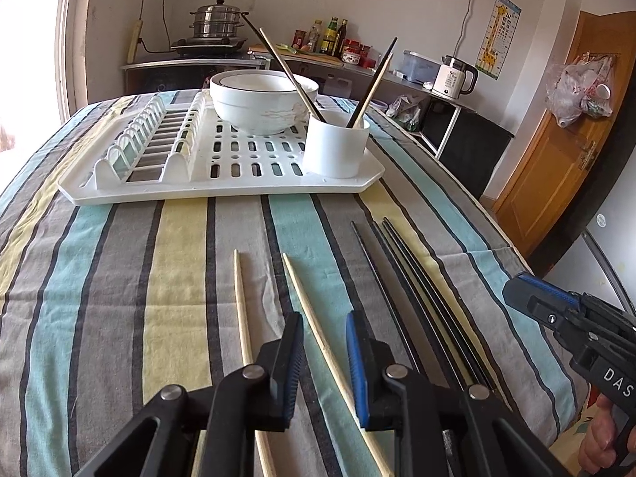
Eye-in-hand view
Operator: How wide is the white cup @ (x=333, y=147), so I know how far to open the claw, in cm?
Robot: I'd estimate 6.3cm.
